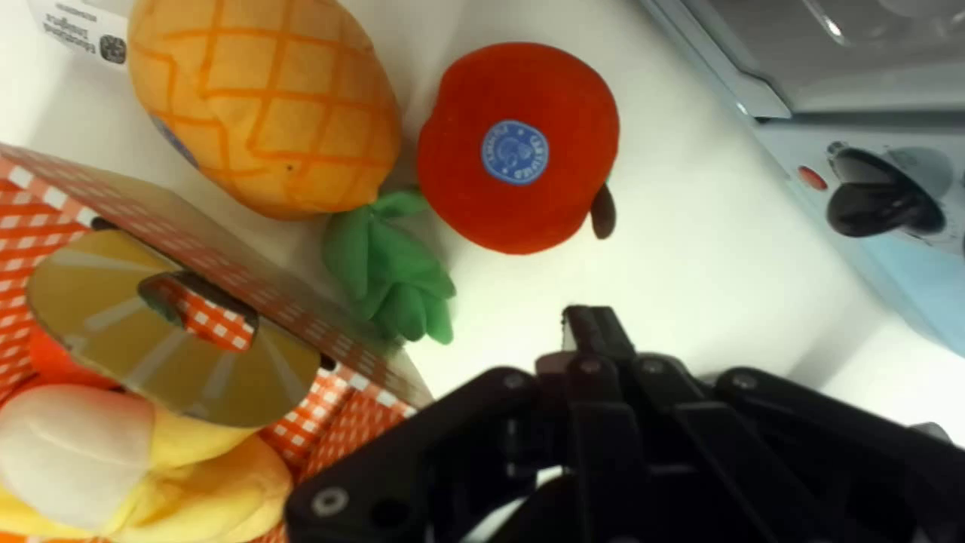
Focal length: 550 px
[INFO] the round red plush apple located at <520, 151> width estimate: 7.0 cm.
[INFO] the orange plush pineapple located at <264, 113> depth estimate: 17.8 cm.
